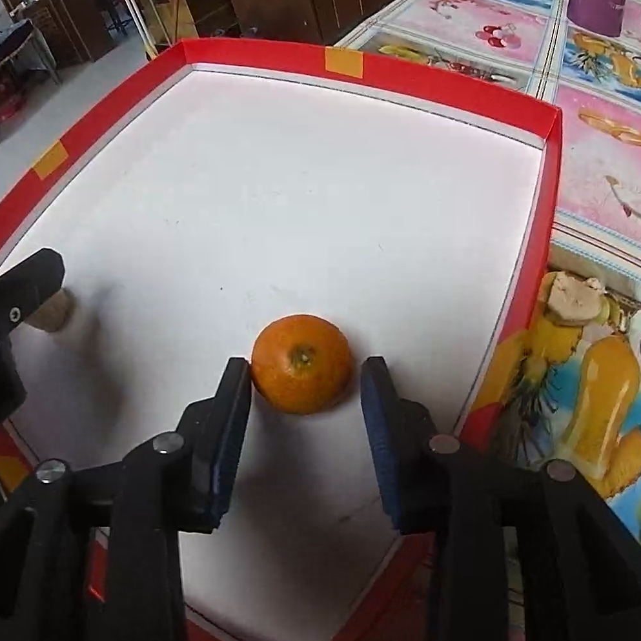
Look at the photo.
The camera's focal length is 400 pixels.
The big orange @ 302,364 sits 111 mm from the camera.
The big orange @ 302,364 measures 31 mm across.
